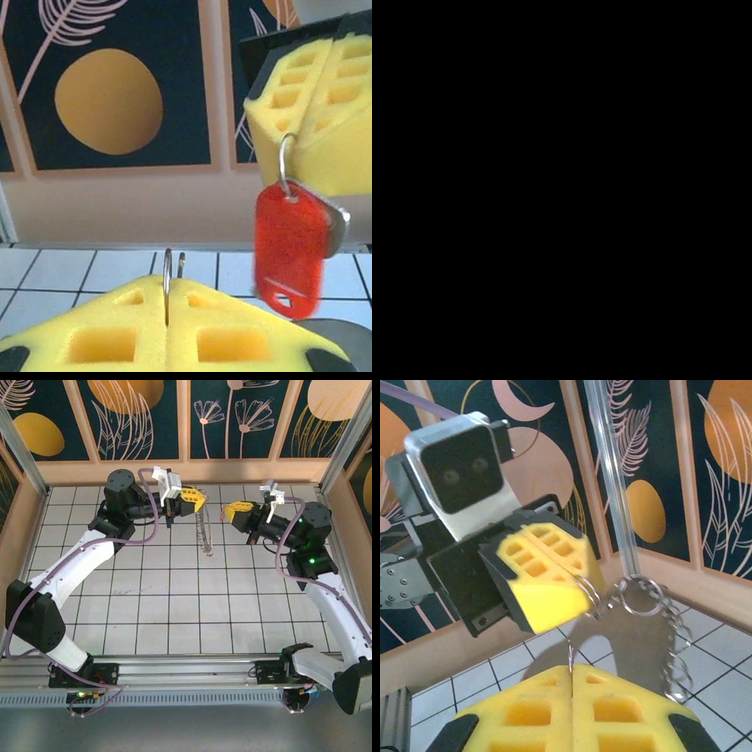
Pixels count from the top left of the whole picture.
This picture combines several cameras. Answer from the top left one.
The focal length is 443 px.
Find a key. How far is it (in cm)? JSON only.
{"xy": [290, 238], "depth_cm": 12.8}
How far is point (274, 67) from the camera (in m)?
0.17
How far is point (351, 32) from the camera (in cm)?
16.1
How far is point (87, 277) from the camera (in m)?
0.68
